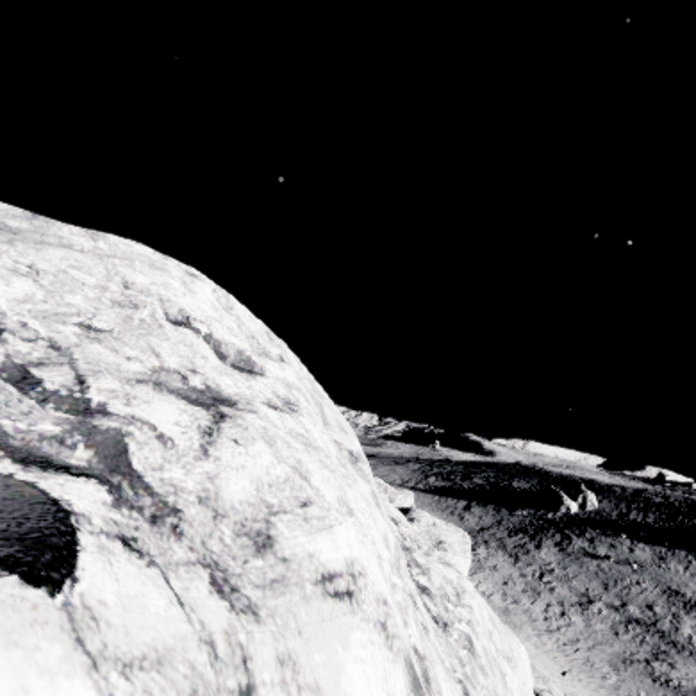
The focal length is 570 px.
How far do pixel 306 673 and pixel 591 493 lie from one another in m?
70.6

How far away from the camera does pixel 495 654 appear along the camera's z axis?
10301mm

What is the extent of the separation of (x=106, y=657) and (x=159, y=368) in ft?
9.54

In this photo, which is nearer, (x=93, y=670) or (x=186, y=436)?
(x=93, y=670)

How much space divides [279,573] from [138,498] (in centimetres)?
105

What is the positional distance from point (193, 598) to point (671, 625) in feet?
160

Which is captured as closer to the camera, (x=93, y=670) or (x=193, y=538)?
(x=93, y=670)

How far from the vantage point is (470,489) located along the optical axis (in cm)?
7293

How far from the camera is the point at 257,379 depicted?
254 inches

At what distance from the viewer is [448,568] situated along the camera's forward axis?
10.8 m

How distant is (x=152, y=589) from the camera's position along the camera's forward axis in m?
3.20

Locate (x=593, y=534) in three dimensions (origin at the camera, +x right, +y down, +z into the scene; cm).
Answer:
(2409, 1774, 5870)

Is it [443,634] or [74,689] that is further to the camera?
[443,634]

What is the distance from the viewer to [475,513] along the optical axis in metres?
63.8

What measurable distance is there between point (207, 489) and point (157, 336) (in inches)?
77.1

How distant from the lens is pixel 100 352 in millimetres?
4798

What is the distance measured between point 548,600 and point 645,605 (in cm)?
797

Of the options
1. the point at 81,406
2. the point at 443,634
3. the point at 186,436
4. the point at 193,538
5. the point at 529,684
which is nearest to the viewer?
the point at 193,538

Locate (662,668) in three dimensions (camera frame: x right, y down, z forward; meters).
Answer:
(18.12, 17.99, 35.48)

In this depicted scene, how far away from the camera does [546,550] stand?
178 feet

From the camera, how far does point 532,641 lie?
3470 centimetres

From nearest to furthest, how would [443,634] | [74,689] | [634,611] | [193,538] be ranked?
1. [74,689]
2. [193,538]
3. [443,634]
4. [634,611]

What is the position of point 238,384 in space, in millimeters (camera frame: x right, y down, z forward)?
(-1119, 334, 6002)
